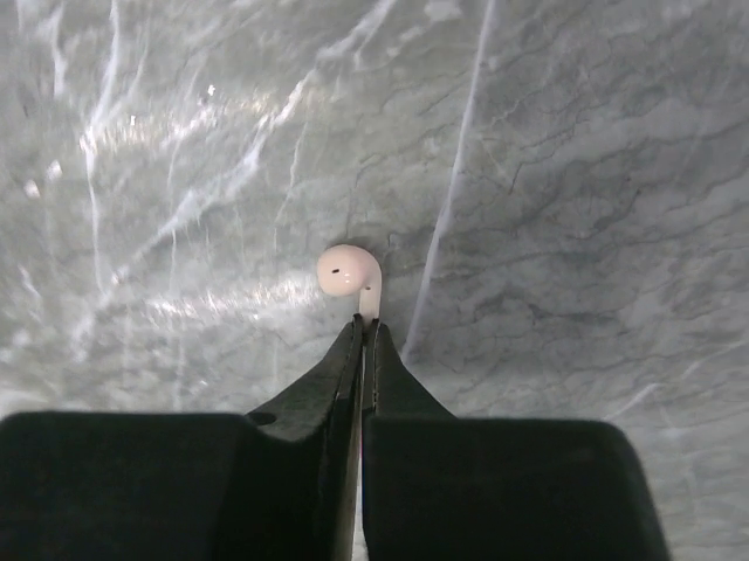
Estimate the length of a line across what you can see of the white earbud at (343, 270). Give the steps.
Physical span ≈ 2.3 cm
Endpoints: (322, 255), (380, 296)
Span in the image = sqrt((380 - 322)^2 + (296 - 255)^2) = 71 px
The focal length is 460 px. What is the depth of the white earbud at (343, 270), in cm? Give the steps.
Distance from the camera = focal length * physical span / span in the image = 460 * 2.3 / 71 = 14.9 cm
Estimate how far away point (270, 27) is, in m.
0.121
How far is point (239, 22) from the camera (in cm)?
12.1
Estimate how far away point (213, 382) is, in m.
0.163
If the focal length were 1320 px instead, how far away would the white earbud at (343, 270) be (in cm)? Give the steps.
Distance from the camera = focal length * physical span / span in the image = 1320 * 2.3 / 71 = 42.8 cm
